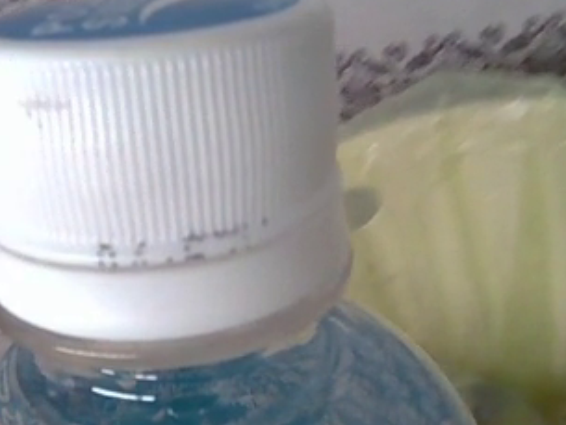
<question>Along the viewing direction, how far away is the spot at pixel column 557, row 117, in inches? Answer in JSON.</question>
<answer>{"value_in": 12.7}</answer>
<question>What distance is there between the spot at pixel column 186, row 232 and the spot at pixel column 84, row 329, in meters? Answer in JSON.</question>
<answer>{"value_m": 0.014}</answer>
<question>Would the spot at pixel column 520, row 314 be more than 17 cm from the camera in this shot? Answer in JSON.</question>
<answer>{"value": true}</answer>
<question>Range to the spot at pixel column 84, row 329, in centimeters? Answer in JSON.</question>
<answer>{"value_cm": 6.6}</answer>
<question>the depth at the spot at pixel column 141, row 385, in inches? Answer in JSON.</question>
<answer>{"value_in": 2.7}</answer>
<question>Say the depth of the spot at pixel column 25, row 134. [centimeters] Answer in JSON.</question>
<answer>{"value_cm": 6.1}</answer>
